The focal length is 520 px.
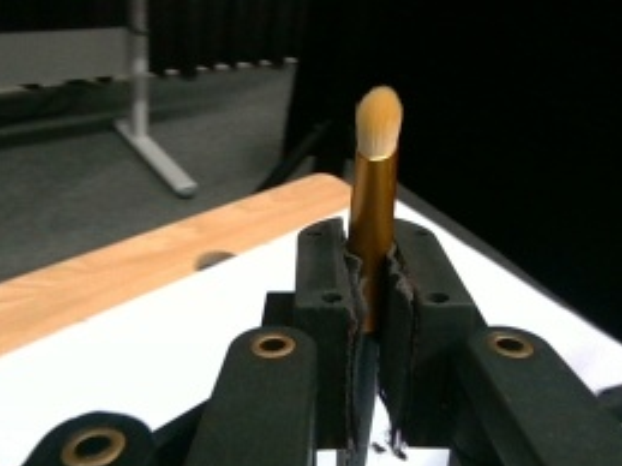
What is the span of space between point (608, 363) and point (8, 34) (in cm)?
161.2

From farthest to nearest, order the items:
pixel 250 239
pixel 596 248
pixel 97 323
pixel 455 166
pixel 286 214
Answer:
pixel 455 166 > pixel 596 248 > pixel 286 214 > pixel 250 239 > pixel 97 323

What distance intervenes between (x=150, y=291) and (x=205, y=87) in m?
2.063

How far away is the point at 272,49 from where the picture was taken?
8.714ft

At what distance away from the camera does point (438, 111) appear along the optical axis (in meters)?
1.276

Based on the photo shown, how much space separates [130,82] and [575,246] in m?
1.397

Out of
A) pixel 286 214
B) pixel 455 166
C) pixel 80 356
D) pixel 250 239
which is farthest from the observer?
pixel 455 166

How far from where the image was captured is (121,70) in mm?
1669

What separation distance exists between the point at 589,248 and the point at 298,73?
92.3 cm

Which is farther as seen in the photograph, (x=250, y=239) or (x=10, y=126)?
(x=10, y=126)

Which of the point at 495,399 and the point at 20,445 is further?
the point at 20,445

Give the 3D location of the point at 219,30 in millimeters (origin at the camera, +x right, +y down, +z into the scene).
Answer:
(-415, -922, 2394)

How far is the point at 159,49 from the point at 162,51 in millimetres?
17

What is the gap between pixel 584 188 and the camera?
1013 millimetres

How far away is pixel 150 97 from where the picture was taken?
7.200 feet

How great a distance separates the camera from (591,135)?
3.212ft

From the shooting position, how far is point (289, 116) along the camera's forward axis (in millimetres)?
1625

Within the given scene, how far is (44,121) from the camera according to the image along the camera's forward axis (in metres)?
1.890

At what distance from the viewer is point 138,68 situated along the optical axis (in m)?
1.664

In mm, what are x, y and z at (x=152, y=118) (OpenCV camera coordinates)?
(-619, -444, 2049)

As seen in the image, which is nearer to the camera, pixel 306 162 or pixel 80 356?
pixel 80 356

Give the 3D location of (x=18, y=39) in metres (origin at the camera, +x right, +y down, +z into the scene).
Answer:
(-0.816, -0.538, 1.460)

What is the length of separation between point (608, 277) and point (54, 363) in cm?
99.5
